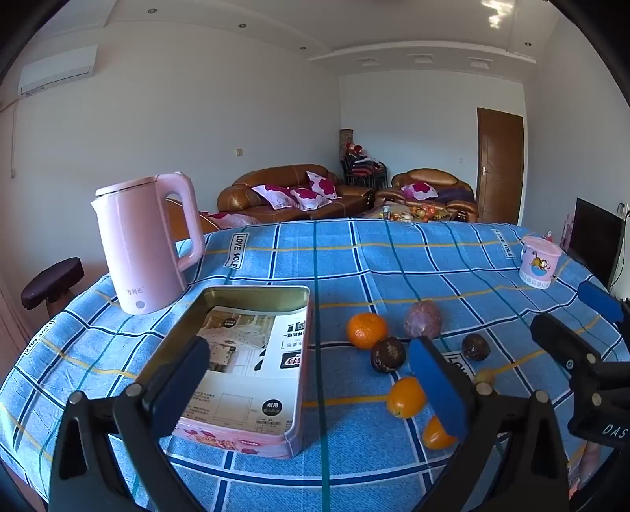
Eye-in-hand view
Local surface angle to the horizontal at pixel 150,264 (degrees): 81°
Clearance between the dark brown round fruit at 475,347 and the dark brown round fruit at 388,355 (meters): 0.074 metres
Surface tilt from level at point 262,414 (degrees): 0°
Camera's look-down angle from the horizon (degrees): 25°
